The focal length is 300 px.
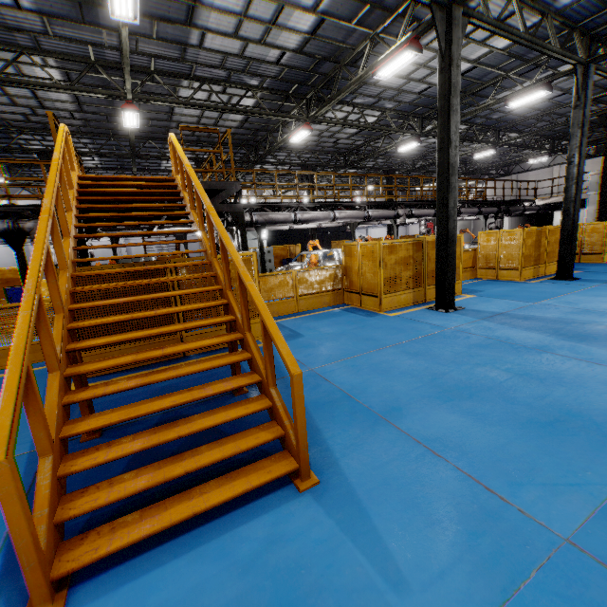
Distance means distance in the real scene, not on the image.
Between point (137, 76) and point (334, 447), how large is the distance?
592 inches

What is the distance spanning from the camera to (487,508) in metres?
2.65

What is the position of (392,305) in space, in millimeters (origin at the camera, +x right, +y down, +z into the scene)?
(2913, 78, 9969)

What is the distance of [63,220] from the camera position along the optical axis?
15.8 ft

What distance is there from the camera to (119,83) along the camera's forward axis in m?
12.3

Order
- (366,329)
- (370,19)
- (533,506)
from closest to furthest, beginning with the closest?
(533,506)
(366,329)
(370,19)

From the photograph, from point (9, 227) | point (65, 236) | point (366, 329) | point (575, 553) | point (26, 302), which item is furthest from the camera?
point (9, 227)

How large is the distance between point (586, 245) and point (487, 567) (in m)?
21.9

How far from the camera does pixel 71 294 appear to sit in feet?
14.0

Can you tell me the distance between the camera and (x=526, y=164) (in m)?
33.1

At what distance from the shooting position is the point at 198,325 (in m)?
4.17

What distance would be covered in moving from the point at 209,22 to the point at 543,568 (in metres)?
13.5

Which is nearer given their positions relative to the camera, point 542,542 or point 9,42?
point 542,542

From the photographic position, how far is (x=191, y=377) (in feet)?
19.2

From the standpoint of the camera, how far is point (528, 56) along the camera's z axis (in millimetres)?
12539

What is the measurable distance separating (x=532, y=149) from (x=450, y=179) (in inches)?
851

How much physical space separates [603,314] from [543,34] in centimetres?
1077

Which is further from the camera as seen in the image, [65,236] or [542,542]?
[65,236]

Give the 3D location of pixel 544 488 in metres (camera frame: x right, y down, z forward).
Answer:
(2.24, 1.72, 2.81)

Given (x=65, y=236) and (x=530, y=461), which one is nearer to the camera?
(x=530, y=461)

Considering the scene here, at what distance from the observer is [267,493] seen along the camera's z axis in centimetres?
300

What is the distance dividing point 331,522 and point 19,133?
75.8ft

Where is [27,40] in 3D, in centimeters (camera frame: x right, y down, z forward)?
(-862, -820, 946)
